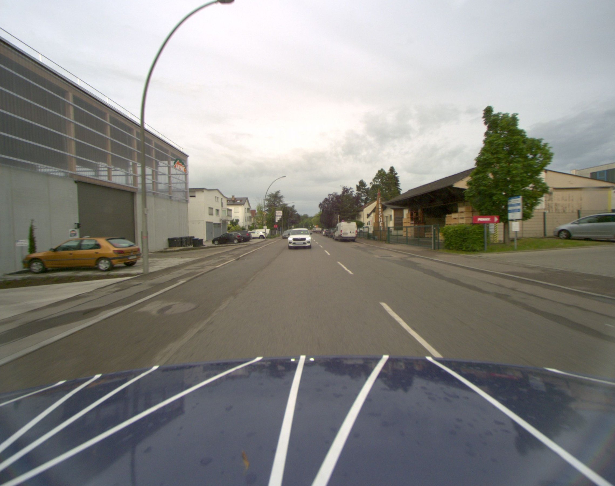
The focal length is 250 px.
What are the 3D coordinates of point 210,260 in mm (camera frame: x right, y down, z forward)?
(-5613, 982, 14116)

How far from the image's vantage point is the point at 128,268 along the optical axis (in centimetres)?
1108

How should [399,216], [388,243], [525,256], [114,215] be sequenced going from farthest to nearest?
[399,216] > [388,243] > [114,215] > [525,256]

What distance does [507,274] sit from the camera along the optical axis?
359 inches

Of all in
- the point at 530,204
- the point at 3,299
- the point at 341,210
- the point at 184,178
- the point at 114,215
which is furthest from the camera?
the point at 341,210

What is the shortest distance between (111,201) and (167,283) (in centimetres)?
1787

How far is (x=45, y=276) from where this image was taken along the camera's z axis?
968cm

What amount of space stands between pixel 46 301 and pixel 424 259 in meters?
15.8

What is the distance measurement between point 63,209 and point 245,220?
6092cm

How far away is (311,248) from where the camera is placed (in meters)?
21.0

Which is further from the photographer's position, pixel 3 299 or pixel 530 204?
pixel 530 204

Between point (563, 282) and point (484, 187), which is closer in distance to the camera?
point (563, 282)

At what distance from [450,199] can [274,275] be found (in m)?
26.8

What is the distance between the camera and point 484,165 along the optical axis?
14.2m

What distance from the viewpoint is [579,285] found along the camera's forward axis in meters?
7.28

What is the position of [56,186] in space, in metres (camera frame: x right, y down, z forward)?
(-16.30, -3.70, 15.46)

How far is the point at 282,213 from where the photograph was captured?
59.6m

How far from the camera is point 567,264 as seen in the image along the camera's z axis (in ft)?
32.9

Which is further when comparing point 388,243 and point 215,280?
point 388,243

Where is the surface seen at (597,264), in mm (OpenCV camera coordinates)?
(11199, 801, 9720)

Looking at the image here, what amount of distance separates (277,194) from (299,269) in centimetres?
6832

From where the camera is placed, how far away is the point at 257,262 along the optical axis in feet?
42.5

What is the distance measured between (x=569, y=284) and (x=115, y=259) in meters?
15.6
